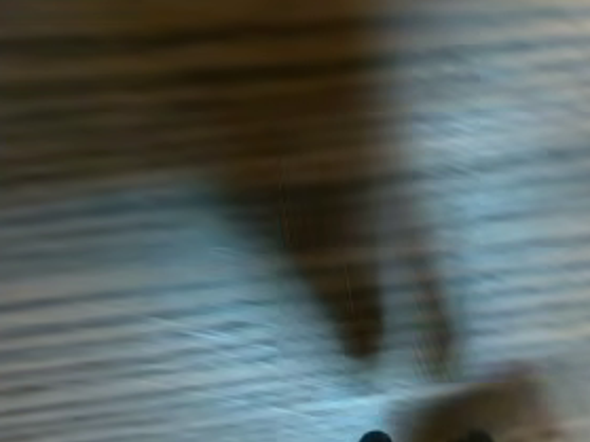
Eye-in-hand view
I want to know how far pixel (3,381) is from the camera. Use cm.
roughly 9.9 centimetres
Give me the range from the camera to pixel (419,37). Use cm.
roughly 7.0 centimetres
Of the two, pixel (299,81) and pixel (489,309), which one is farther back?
pixel (489,309)
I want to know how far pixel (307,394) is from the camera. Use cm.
roughly 10.3 centimetres
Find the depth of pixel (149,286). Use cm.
roughly 8.9 centimetres
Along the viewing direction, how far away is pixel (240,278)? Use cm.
roughly 8.9 centimetres
